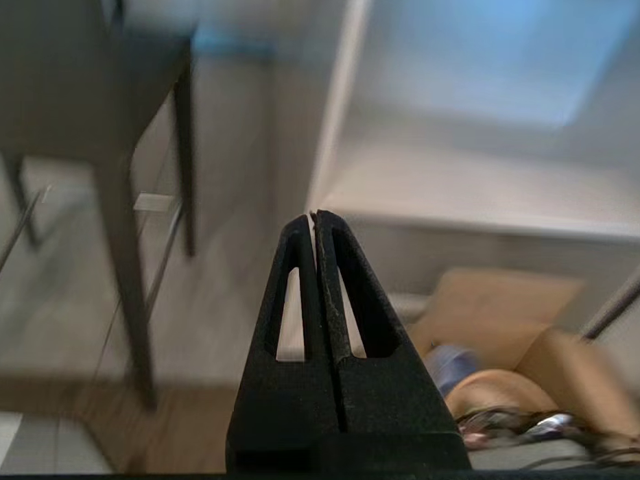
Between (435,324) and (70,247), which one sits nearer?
(435,324)

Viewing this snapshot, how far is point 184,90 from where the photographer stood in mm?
831

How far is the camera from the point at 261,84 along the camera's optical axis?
6.725 ft

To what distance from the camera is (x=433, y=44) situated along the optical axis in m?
0.842

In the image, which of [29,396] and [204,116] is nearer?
[29,396]

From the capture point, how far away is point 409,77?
2.893 feet

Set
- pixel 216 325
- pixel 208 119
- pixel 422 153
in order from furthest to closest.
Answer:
pixel 208 119
pixel 216 325
pixel 422 153

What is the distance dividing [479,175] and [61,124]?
629 mm

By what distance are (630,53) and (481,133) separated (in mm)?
276

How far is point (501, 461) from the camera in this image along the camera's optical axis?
0.666 meters

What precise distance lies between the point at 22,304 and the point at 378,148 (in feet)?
2.812

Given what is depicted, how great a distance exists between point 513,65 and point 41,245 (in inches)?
46.04

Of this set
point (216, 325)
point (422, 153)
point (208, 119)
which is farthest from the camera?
point (208, 119)

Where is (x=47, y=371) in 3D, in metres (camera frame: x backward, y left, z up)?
(-0.843, 0.556, -0.268)

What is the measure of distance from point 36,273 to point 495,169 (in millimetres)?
1045

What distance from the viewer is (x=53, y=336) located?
35.49 inches

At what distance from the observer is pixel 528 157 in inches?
33.49

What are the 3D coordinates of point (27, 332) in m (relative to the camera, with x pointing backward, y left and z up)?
(-0.894, 0.636, -0.201)

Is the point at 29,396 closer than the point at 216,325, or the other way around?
the point at 29,396

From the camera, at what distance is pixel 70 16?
377mm

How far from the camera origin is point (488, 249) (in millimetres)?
1181

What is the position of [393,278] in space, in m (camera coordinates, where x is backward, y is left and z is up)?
(-1.068, -0.171, -0.092)

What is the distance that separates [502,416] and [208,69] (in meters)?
1.933
